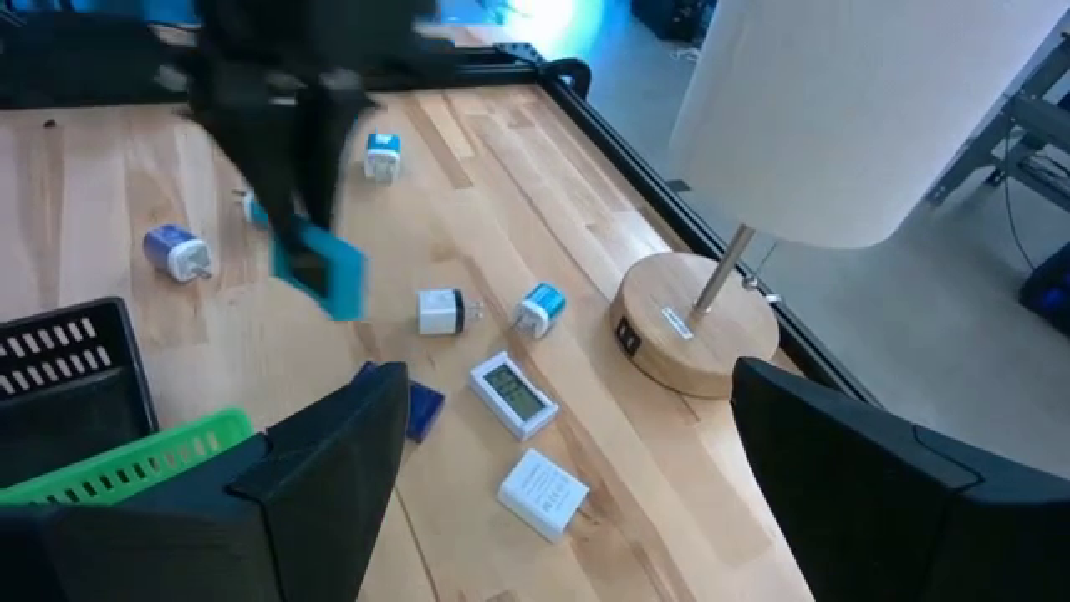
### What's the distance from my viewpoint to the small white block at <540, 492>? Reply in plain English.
The camera is separated from the small white block at <540, 492> by 33.7 cm.

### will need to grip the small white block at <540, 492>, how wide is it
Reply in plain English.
The small white block at <540, 492> is approximately 4.6 cm in width.

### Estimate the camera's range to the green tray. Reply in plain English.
Seen from the camera, the green tray lies at a depth of 27.5 cm.

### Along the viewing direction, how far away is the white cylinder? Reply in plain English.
From the viewpoint of this photo, the white cylinder is 25.7 cm away.

